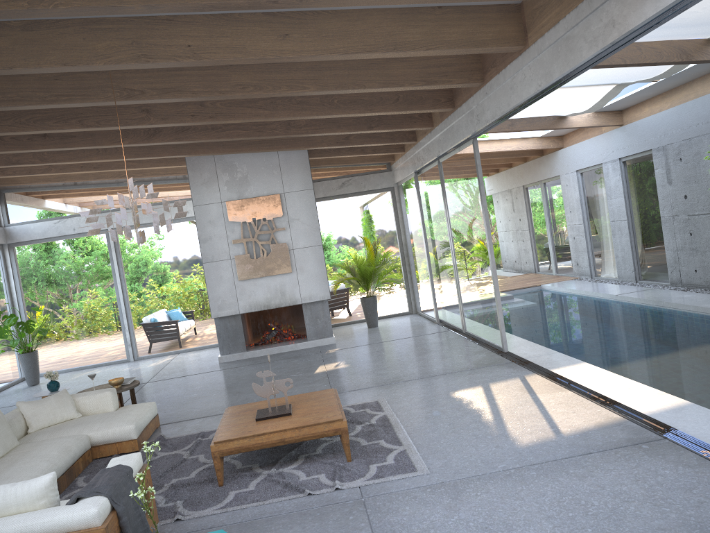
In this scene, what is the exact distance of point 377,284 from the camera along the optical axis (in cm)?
1178

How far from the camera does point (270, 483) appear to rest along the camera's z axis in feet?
15.0

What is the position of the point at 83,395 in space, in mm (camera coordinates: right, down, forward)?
(-2903, 1383, 6576)

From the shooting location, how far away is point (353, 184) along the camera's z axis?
499 inches

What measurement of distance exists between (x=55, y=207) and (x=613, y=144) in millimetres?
11093

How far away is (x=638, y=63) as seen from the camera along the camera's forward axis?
294 inches

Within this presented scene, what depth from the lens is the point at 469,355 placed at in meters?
7.96

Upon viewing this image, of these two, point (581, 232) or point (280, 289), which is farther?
point (581, 232)

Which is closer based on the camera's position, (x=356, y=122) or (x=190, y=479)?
(x=190, y=479)

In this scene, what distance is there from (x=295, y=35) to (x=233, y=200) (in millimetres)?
5495

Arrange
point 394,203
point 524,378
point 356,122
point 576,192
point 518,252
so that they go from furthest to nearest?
1. point 518,252
2. point 576,192
3. point 394,203
4. point 356,122
5. point 524,378

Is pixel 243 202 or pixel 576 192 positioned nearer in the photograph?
pixel 243 202

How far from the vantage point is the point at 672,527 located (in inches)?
123

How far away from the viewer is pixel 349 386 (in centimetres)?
727

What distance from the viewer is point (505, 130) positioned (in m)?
11.6

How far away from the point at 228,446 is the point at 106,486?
126 centimetres

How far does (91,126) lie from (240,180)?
332 cm

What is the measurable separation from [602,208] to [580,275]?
197 centimetres

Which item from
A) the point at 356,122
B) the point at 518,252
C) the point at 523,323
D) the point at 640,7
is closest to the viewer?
the point at 640,7

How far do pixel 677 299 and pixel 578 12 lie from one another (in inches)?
262

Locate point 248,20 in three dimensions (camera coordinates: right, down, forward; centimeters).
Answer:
(-89, -205, 512)

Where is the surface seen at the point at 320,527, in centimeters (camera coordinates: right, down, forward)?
(-21, 159, 374)

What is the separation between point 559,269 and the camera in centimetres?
1576
